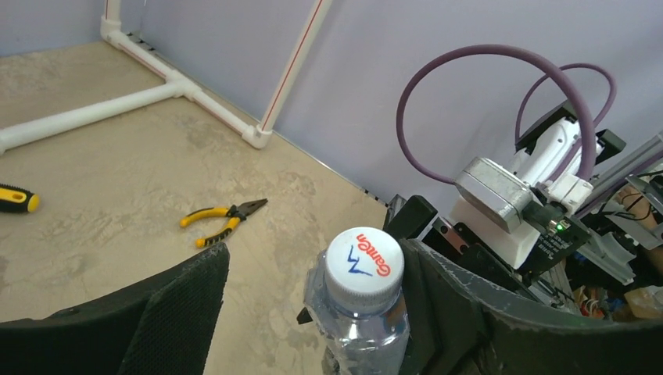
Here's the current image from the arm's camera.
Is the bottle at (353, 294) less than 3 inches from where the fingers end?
Yes
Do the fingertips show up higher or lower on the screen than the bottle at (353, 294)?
In the image, the fingertips appear higher than the bottle at (353, 294).
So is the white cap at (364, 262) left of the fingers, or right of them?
That's right.
